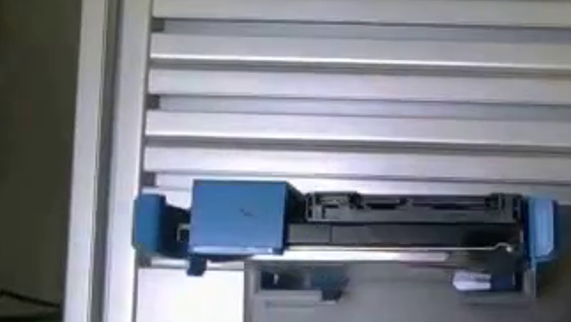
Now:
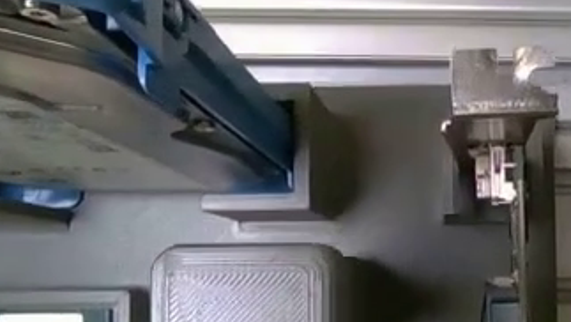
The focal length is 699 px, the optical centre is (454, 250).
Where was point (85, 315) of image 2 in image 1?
out of view
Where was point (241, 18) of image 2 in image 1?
[459, 151]
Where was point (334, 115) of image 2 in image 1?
hidden
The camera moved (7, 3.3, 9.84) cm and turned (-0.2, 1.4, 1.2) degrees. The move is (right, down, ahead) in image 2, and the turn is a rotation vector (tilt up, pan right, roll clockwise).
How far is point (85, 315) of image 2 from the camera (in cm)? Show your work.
In image 1: out of view, so can't triangulate
Estimated depth ~ 22.8 cm
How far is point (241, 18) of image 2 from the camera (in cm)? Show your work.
In image 1: (459, 151)
Lens distortion: small
Without the rotation = (459, 151) rotated by (0.2, -1.4, -1.2) degrees = (440, 149)
Parallax in x = 440 - 241 = 199 px
Pixels from centre = 440 - 454 = -14 px
Depth = (focal length * move right - pixels from centre * move ahead) / parallax = (699 * 7 - (-14) * 9.84) / 199 = (4893 - (-137.76)) / 199 = 5030.76 / 199 = 25.3 cm
